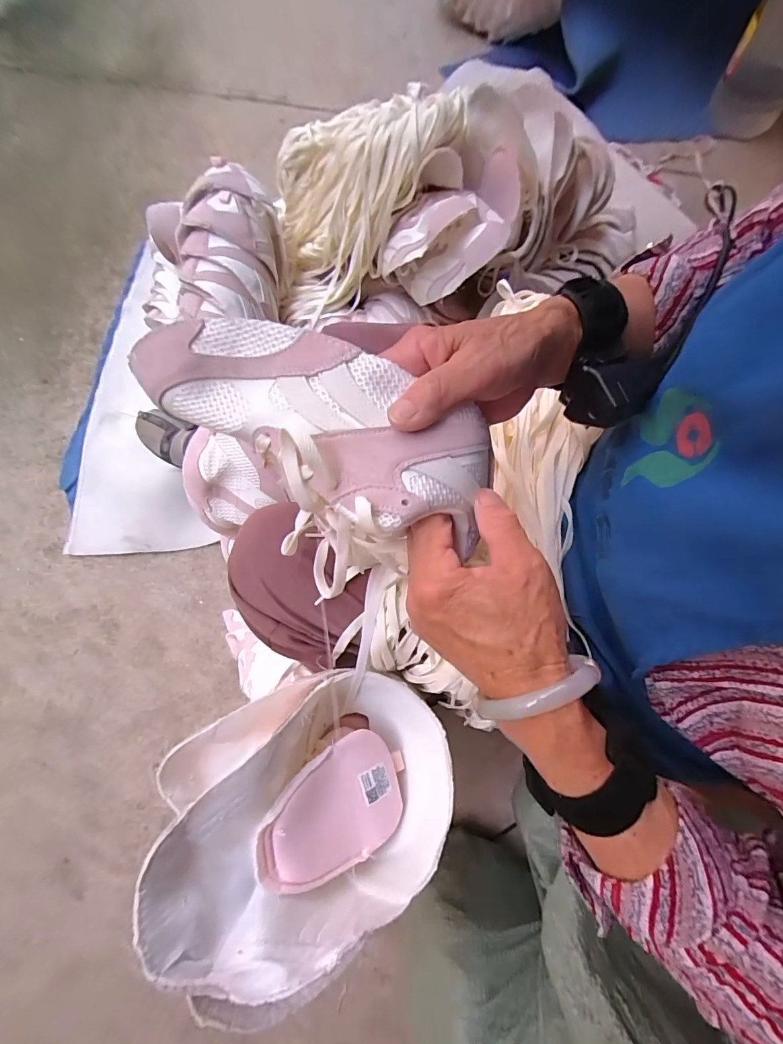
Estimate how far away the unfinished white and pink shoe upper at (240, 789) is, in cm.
31.3
